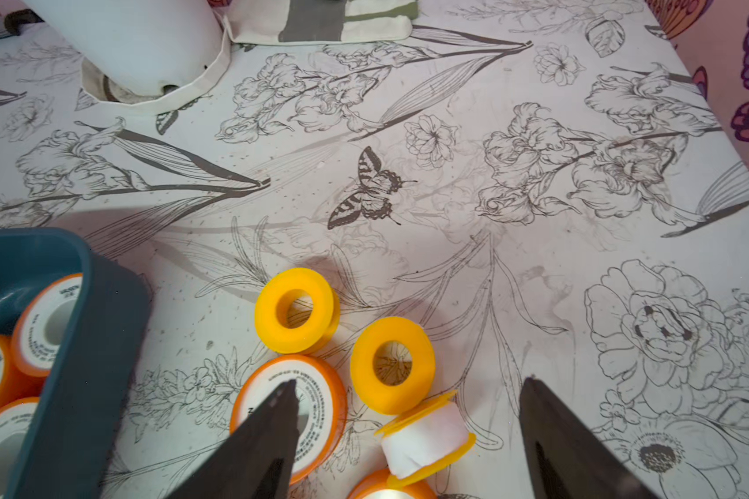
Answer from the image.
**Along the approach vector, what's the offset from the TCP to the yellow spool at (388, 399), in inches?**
2.6 in ahead.

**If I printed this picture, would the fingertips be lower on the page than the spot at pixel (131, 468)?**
No.

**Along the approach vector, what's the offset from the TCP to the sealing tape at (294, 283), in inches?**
4.9 in ahead.

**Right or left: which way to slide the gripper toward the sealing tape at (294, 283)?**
Going by the photo, left.

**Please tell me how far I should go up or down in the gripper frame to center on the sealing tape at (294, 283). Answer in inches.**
Shift 1.9 in down.

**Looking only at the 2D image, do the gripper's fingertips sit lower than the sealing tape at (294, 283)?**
Yes.

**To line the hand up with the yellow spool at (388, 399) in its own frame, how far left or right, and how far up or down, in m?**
Move the gripper 0.015 m left and 0.092 m down.

